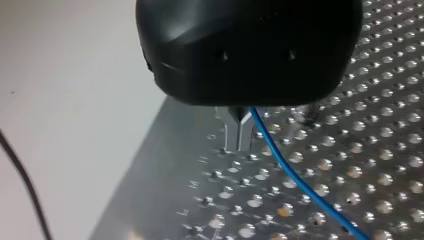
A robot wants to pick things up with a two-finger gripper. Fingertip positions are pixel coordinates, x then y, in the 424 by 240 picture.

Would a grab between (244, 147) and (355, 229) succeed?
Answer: Yes

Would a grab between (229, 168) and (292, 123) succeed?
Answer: Yes

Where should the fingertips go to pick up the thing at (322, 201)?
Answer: [[234, 155], [343, 180]]

